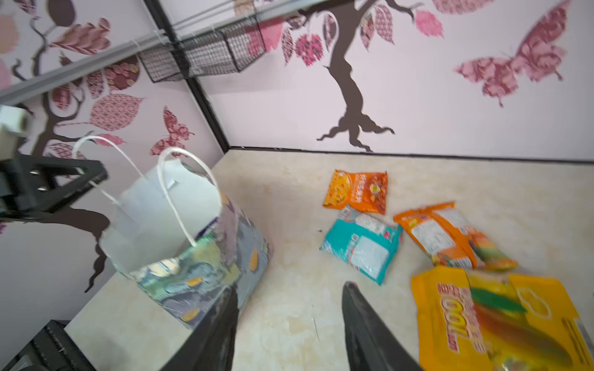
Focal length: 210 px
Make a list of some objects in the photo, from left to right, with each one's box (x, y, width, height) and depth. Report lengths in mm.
paper gift bag: [100, 147, 173, 181]; 427 mm
black wire basket: [139, 15, 126, 68]; 679 mm
teal snack packet: [320, 206, 82, 79]; 424 mm
orange snack packet: [323, 170, 65, 45]; 530 mm
orange snack packet: [394, 202, 124, 69]; 376 mm
yellow snack bag: [412, 267, 182, 104]; 279 mm

